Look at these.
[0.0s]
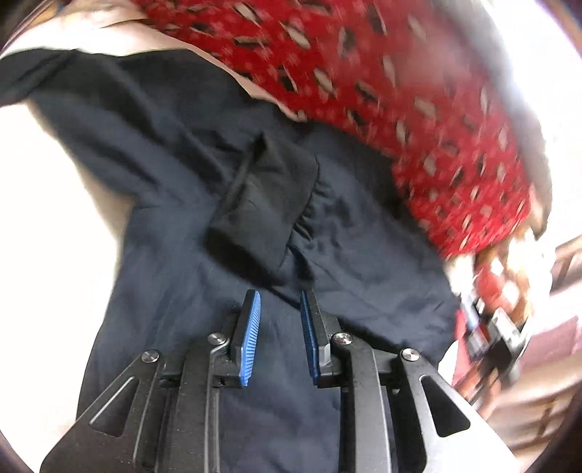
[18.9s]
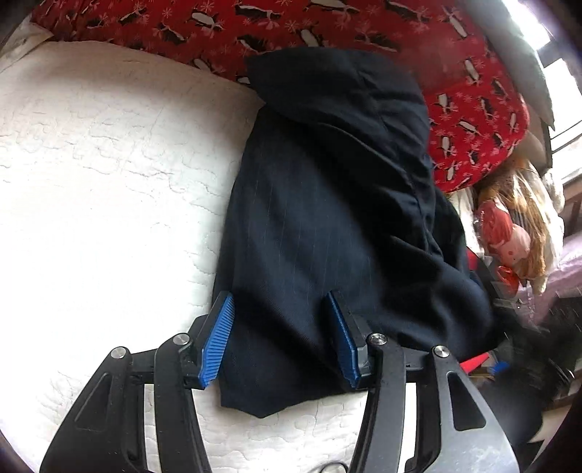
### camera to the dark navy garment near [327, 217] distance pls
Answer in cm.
13.5 centimetres

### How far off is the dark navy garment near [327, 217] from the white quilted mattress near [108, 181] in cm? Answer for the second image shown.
17.0 centimetres

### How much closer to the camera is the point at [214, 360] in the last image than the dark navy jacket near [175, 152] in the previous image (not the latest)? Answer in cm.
5.6 centimetres

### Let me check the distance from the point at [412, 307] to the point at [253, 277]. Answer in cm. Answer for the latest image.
10.3 centimetres

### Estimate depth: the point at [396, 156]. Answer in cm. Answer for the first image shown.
32.4 centimetres

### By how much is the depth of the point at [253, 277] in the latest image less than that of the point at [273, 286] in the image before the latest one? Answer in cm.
3.3 centimetres

